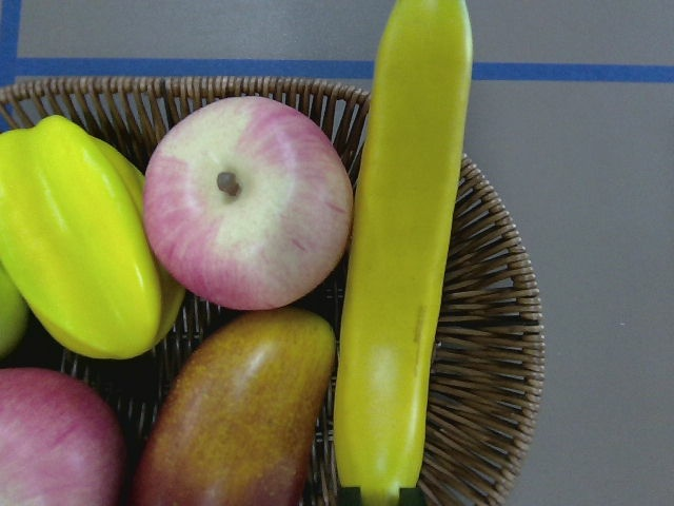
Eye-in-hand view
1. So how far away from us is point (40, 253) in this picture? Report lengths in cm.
roughly 17.7 centimeters
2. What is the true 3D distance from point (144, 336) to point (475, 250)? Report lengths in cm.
roughly 14.7 centimeters
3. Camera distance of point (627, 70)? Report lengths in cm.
roughly 27.3 centimeters
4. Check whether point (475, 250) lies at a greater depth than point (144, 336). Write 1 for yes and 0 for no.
1
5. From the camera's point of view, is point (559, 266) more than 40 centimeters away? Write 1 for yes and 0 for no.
0
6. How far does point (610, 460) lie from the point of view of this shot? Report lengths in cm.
roughly 25.1 centimeters
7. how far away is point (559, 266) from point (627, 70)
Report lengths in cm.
roughly 12.0 centimeters
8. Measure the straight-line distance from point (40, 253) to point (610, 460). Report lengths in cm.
roughly 28.2 centimeters
